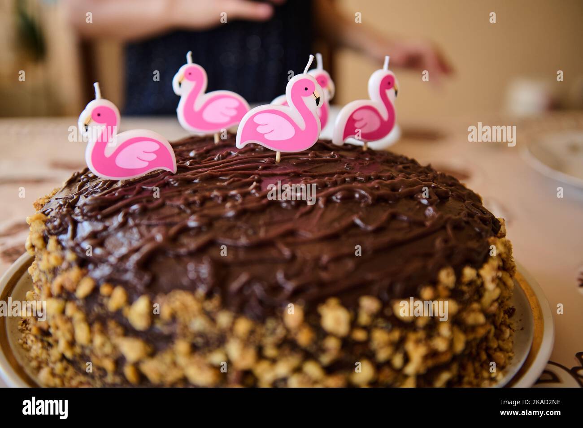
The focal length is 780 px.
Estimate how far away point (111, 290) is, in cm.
34.3
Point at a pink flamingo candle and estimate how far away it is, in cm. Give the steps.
Position in the image: (286, 118)
Edges: (239, 148), (321, 88)
Size in pixels = sqrt((321 - 239)^2 + (148 - 88)^2) = 102 px
Real size: about 5.1 cm
Distance = focal length * real size / size in pixels = 780 * 5.1 / 102 = 39.0 cm
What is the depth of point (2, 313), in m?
0.397
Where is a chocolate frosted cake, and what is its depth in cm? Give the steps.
Position in the image: (270, 275)
Edges: (32, 275), (511, 275)
Size in pixels = 511 - 32 = 479 px
Real size: about 21.6 cm
Distance = focal length * real size / size in pixels = 780 * 21.6 / 479 = 35.2 cm
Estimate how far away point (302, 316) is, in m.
0.329
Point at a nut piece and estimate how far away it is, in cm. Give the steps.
Position in the image: (334, 318)
Edges: (326, 300), (344, 335)
Size in pixels = sqrt((344 - 326)^2 + (335 - 300)^2) = 39 px
Real size: about 1.7 cm
Distance = focal length * real size / size in pixels = 780 * 1.7 / 39 = 34.0 cm
